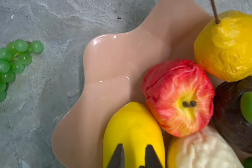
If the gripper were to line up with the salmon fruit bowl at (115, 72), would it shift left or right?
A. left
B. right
A.
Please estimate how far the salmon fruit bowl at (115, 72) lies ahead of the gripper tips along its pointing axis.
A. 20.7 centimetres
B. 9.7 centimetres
B.
